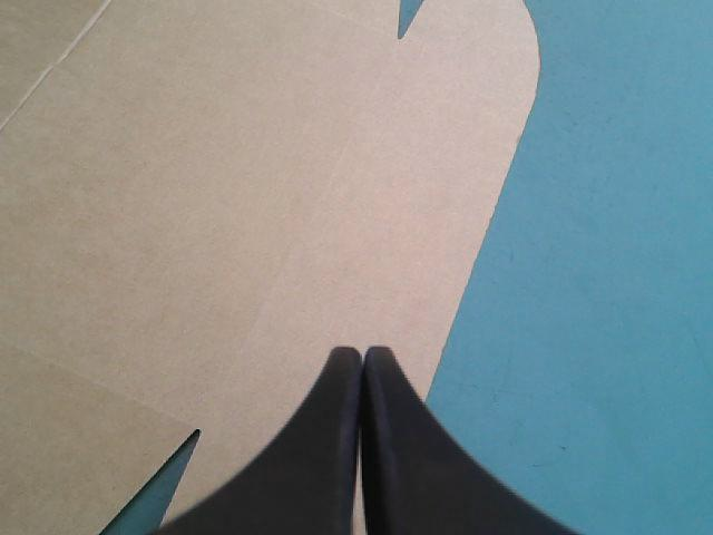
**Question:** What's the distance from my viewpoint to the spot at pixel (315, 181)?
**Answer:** 334 millimeters or so.

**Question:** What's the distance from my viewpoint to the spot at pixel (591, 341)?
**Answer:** 315 millimeters or so.

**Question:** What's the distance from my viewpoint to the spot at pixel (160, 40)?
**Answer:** 358 millimeters or so.

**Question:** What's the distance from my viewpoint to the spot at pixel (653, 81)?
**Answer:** 388 millimeters or so.

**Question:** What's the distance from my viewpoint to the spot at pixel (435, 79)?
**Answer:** 370 millimeters or so.

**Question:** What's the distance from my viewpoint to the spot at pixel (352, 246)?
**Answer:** 321 millimeters or so.

